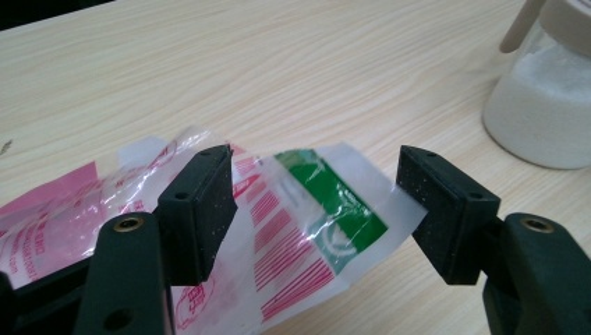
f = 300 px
Q: Does the spot at pixel (38, 288) appear deeper in the image than the spot at pixel (43, 88)?
A: no
Q: For the spot at pixel (533, 158) and the spot at pixel (441, 291), how much farther from the camera is the first (inches)?
A: 1.6 in
Q: Does the spot at pixel (538, 282) lie farther from the camera than the spot at pixel (448, 81)?
A: no
Q: How far does the camera sit from the spot at pixel (572, 224) (inches)?
A: 7.0 in
